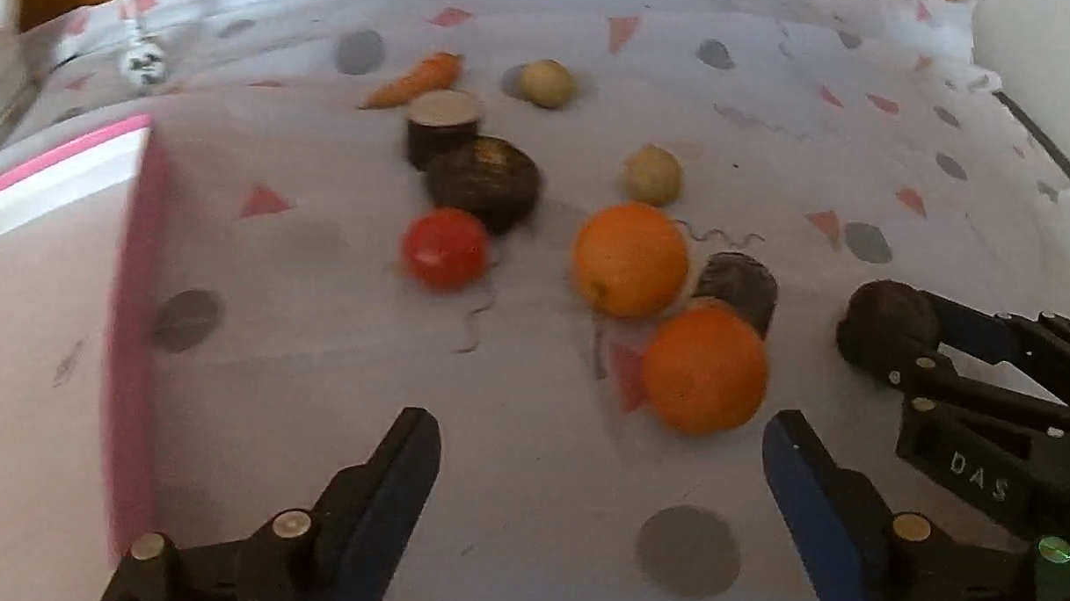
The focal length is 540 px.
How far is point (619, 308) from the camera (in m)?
0.180
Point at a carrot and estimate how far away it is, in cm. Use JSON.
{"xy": [436, 70], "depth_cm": 25.9}
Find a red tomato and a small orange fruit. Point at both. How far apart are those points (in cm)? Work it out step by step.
Red tomato: pixel (446, 245), depth ≈ 17.5 cm
Small orange fruit: pixel (631, 253), depth ≈ 17.4 cm
Offset in the image plane ≈ 6.1 cm
Depth offset = 17.5 - 17.4 = 0.1 cm
Total distance = √(offset in the image plane² + depth offset²) = √(6.1² + 0.1²) = 6.1 cm
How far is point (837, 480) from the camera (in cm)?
8.0
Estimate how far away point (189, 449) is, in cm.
12.2
